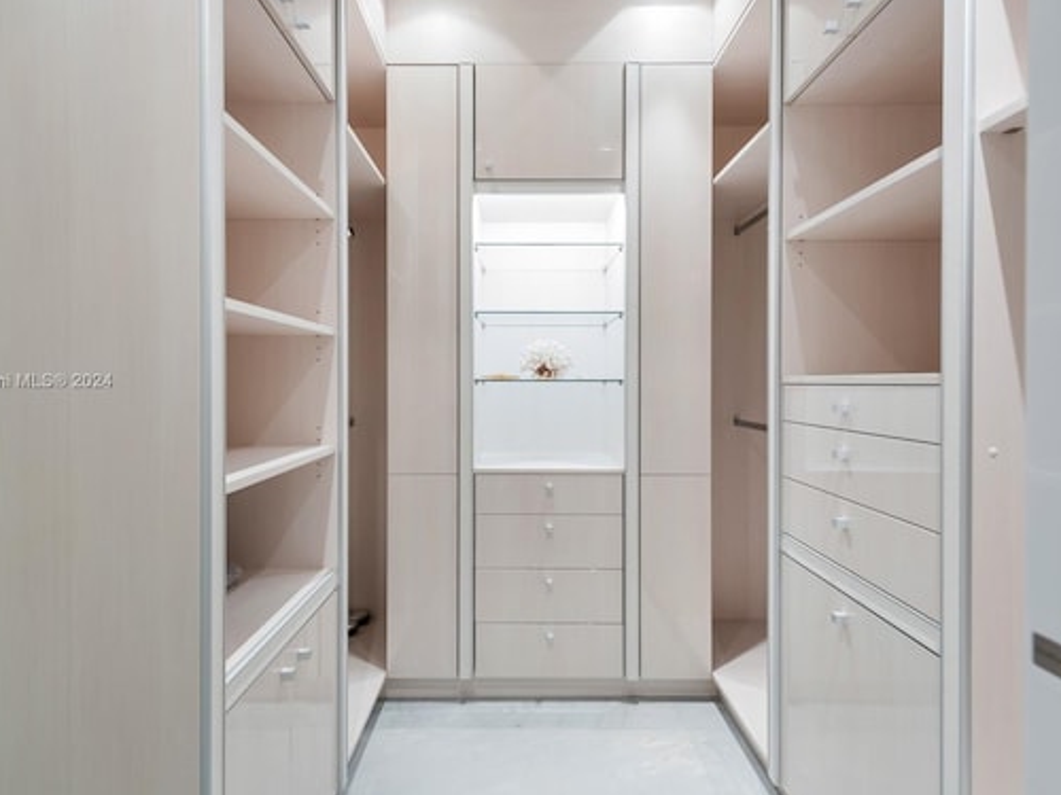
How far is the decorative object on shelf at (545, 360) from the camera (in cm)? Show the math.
Opposite edges: (520, 361), (570, 361)
True span ≈ 19.6 cm
Apparent span = 570 − 520 = 50 px
Focal length ≈ 720 px
Depth = focal length × true span / apparent span = 720 × 19.6 / 50 = 282.2 cm
